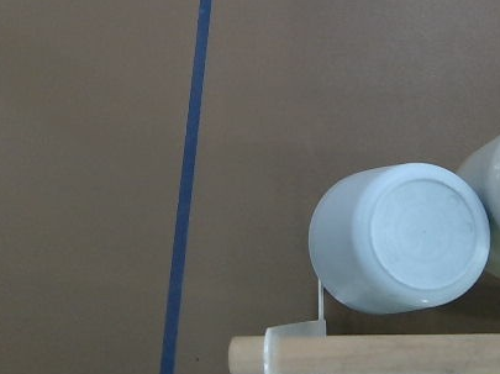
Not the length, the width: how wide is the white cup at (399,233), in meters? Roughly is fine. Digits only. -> 0.06
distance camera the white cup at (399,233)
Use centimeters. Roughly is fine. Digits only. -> 23
